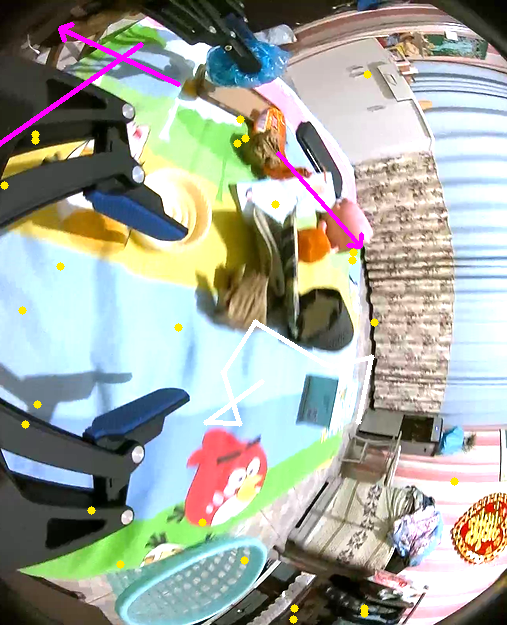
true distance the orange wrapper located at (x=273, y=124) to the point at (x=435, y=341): 259.8 cm.
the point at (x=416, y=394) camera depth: 219.4 cm.
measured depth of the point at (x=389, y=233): 190.0 cm.
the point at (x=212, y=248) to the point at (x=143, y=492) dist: 20.6 cm.
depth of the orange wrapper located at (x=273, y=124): 23.8 cm.
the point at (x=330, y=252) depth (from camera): 35.0 cm.
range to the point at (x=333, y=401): 28.8 cm.
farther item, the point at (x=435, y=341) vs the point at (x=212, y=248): The point at (x=435, y=341).
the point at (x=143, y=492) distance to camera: 13.2 cm.
